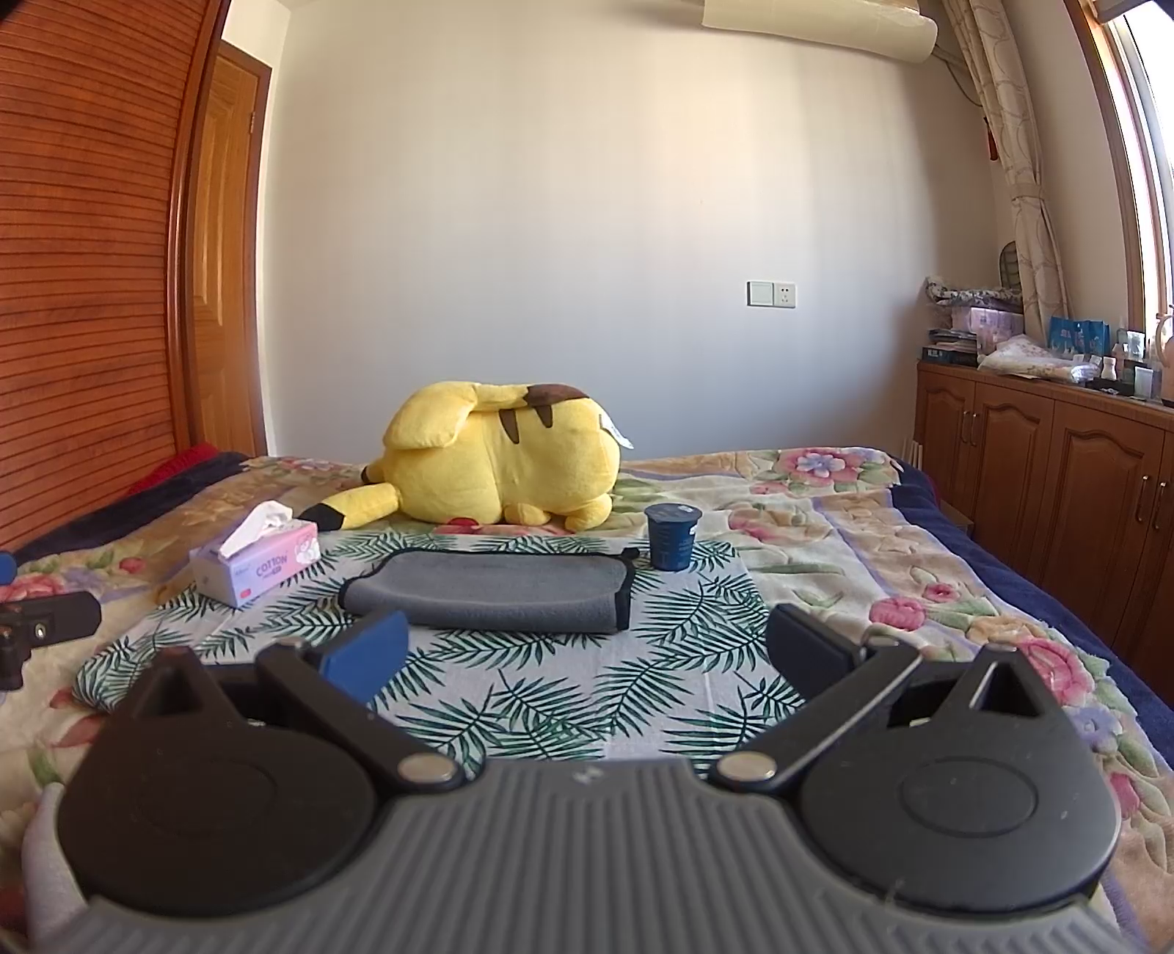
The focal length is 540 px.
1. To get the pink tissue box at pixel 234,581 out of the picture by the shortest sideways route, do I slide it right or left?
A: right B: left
B
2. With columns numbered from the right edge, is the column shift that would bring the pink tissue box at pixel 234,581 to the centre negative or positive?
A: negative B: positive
A
